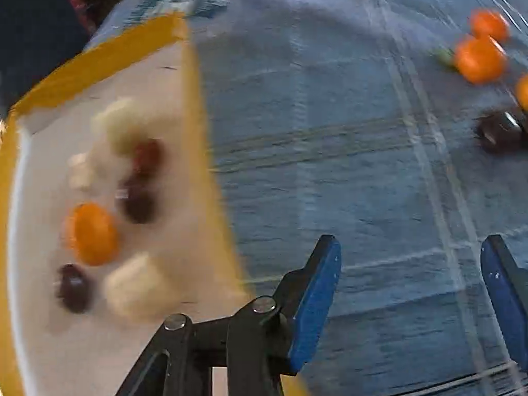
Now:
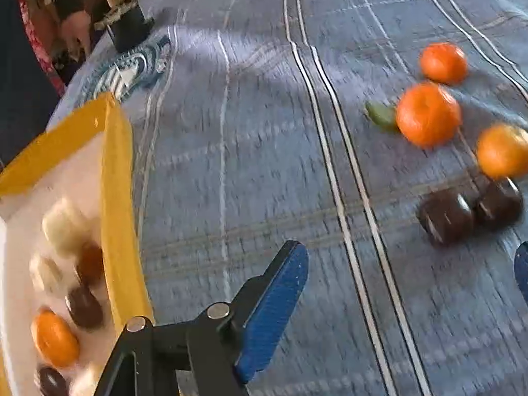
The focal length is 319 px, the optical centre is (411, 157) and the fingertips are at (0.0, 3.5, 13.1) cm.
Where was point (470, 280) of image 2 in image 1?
[514, 182]
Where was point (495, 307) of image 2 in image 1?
out of view
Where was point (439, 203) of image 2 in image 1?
[493, 119]
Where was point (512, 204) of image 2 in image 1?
out of view
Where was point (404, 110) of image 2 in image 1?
[468, 52]
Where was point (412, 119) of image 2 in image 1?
[474, 60]
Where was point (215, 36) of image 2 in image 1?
out of view
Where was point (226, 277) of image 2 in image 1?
[305, 167]
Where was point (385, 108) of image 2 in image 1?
[446, 53]
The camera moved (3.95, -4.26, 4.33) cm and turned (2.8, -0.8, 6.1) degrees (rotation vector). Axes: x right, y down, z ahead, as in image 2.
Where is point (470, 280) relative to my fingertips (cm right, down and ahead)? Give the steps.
Match in image 1: (514, 182)
Lens distortion: too large to triangulate
Depth by eye ≈ 14.8 cm
Right of the camera ≈ 2.9 cm
Down from the camera ≈ 6.1 cm
From the fingertips = (right, down, depth) - fingertips = (2.9, 6.1, 14.8) - (0.0, 3.5, 13.1) = (2.9, 2.6, 1.7) cm
Between the fingers? no
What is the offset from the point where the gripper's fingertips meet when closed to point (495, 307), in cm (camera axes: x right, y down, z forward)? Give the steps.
Match in image 1: out of view, so can't triangulate
Depth by eye ≈ 13.9 cm
Right of the camera ≈ 4.1 cm
Down from the camera ≈ 7.3 cm
From the fingertips = (right, down, depth) - fingertips = (4.1, 7.3, 13.9) - (0.0, 3.5, 13.1) = (4.1, 3.8, 0.8) cm
Between the fingers? no
